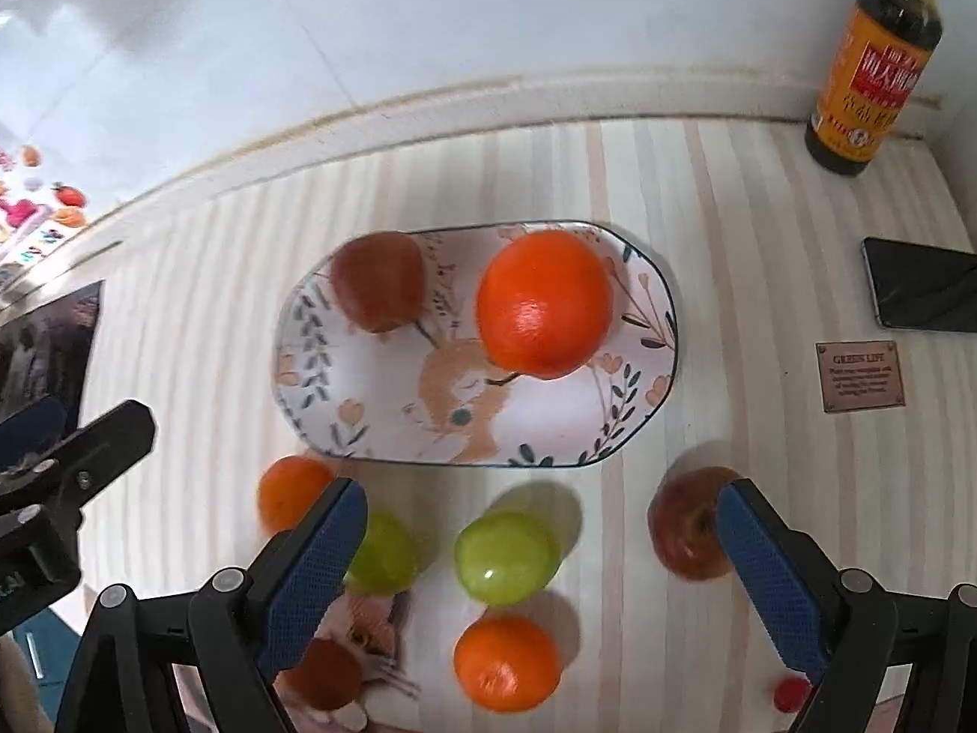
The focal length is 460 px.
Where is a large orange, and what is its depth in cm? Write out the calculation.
Location: (545, 305)
Opposite edges: (544, 229), (544, 379)
Size in pixels = 379 - 229 = 150 px
True size: about 8.1 cm
Depth = focal length * true size / size in pixels = 460 * 8.1 / 150 = 24.8 cm
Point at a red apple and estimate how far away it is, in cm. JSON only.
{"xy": [379, 292], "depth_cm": 27.2}
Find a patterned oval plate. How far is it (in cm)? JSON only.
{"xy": [364, 416], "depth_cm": 30.4}
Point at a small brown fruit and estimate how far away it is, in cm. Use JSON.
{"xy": [323, 674], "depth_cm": 22.6}
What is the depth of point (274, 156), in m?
0.369
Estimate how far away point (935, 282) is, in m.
0.271
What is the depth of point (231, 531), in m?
0.303
